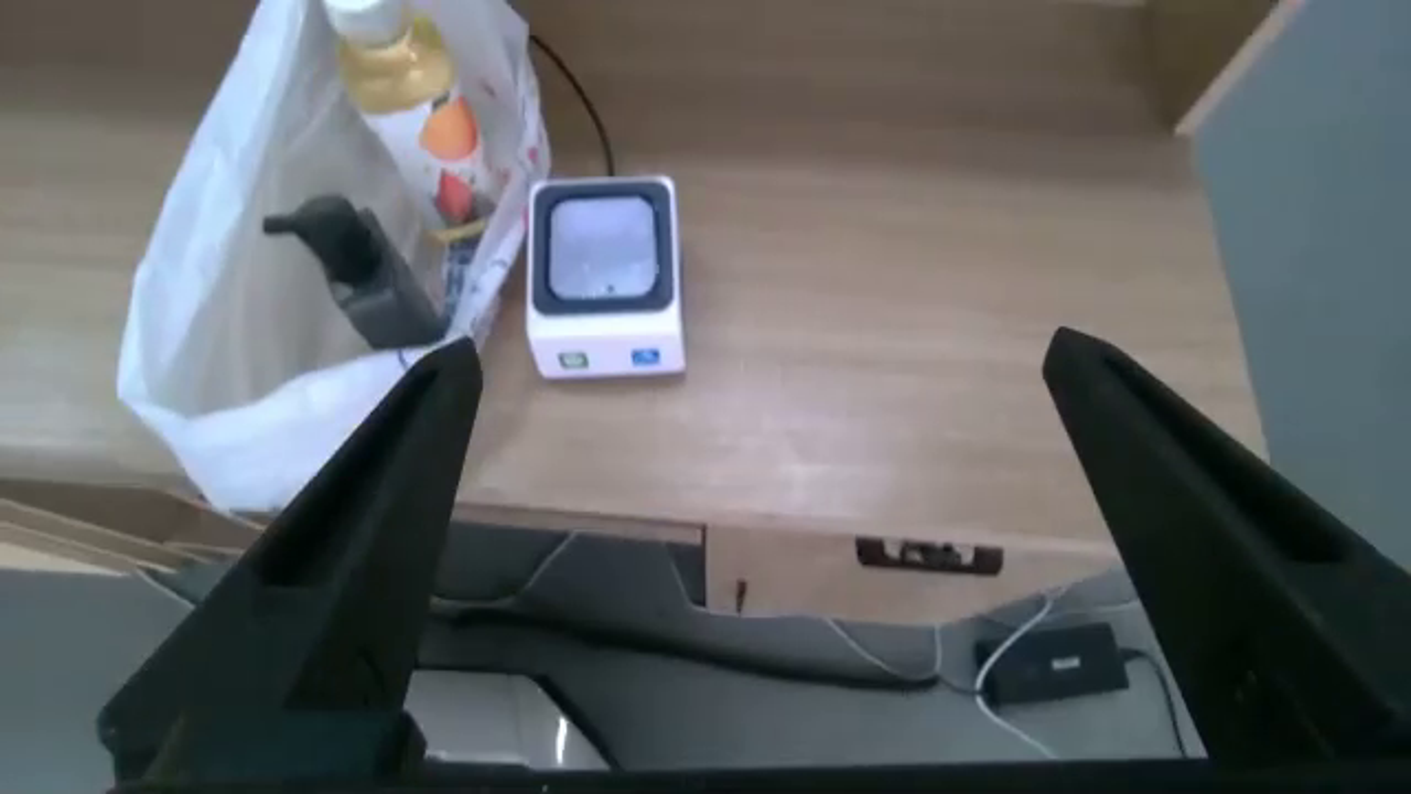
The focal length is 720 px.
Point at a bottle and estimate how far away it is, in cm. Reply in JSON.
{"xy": [393, 58], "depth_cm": 40.3}
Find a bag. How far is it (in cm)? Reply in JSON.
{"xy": [252, 376], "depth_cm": 42.4}
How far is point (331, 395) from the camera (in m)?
0.377
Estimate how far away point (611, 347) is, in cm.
45.3
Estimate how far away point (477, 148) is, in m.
0.474
